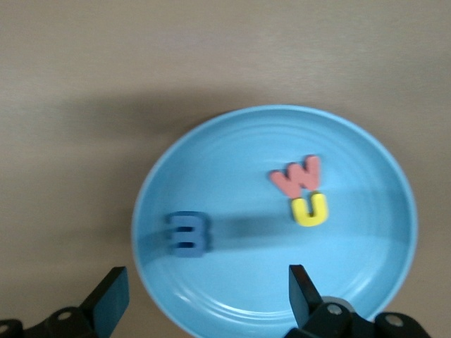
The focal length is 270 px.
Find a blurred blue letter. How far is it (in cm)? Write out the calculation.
Position in the image: (188, 234)
Opposite edges: (172, 234), (206, 234)
Size in pixels = 206 − 172 = 34 px
Actual size ≈ 2.6 cm
Depth = focal length × actual size ÷ size in pixels = 270 × 2.6 ÷ 34 = 20.6 cm
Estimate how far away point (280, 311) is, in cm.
22.5
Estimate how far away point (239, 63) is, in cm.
18.2
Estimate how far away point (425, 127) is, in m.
0.189
